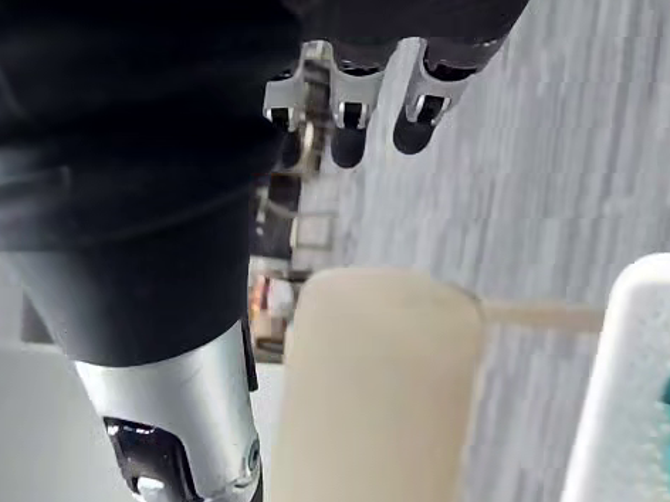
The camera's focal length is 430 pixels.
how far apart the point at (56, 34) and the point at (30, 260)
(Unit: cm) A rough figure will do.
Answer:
3
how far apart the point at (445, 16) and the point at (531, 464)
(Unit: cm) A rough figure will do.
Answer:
132
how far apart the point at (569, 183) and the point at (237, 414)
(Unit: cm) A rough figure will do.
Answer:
127
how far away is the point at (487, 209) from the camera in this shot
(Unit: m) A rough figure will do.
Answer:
1.55
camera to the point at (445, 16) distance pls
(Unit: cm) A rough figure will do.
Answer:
9
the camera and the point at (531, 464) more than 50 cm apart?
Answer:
yes
